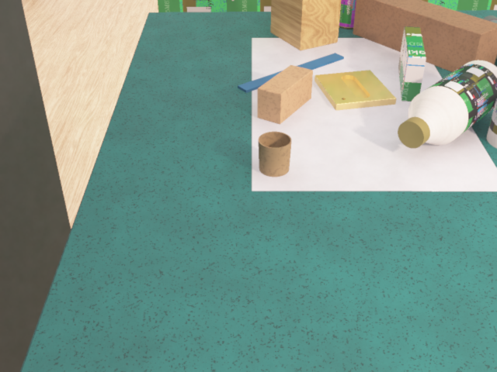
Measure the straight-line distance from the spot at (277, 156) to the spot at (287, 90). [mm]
124
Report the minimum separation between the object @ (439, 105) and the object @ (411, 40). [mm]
28
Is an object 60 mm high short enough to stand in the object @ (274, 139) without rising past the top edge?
No.
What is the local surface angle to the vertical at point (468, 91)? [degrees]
55
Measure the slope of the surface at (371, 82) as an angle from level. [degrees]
0
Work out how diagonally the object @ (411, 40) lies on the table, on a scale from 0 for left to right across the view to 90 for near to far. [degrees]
81
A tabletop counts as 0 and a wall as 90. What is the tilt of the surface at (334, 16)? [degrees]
90
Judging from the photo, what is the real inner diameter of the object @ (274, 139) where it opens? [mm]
31
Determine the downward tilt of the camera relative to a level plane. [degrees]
35
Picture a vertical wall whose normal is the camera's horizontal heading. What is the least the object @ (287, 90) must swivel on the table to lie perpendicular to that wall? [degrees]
32
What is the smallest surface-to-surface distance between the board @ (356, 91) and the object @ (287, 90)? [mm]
20
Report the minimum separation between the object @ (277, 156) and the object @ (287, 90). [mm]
77
